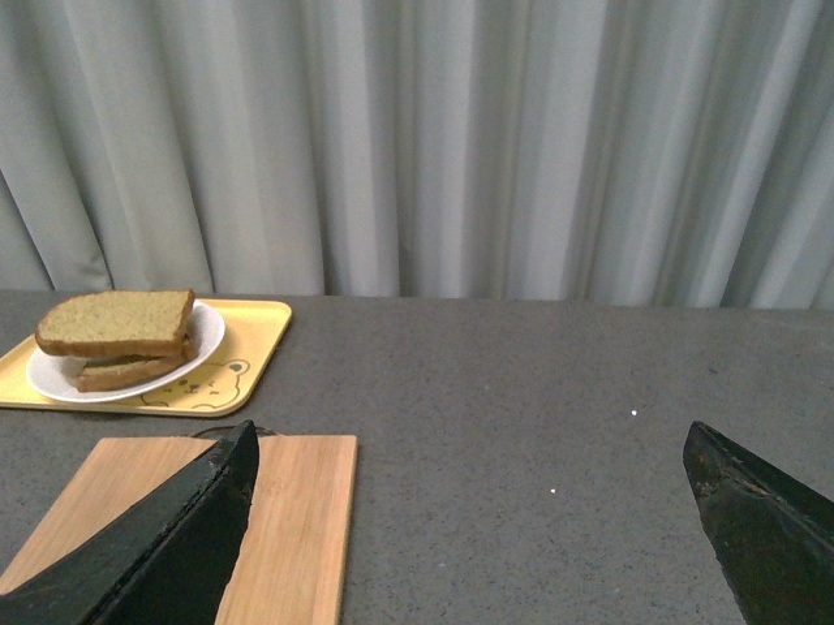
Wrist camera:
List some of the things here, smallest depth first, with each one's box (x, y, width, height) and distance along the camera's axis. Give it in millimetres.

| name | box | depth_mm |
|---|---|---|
| wooden cutting board | [0, 436, 357, 189] | 360 |
| bread slice | [74, 339, 124, 53] | 535 |
| bread slice | [35, 289, 159, 69] | 549 |
| white plate | [26, 301, 199, 103] | 554 |
| yellow tray | [0, 299, 292, 119] | 573 |
| gray curtain | [0, 0, 834, 307] | 683 |

